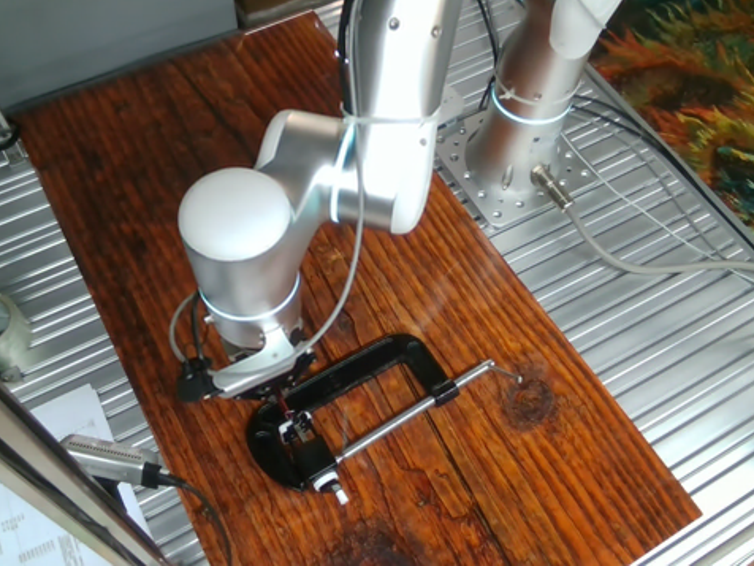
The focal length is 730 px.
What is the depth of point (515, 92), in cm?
107.4
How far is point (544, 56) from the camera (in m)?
1.000
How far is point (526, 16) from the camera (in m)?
0.981
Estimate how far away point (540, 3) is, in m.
0.934
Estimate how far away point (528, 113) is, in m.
1.094
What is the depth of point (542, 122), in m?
1.109
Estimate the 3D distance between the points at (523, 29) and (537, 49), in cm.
3.5
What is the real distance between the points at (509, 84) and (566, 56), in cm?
10.1
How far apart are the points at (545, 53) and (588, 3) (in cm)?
9.4
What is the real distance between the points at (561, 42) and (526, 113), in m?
0.145
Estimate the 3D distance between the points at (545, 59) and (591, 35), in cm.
6.6
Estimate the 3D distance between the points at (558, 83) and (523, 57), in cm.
6.5
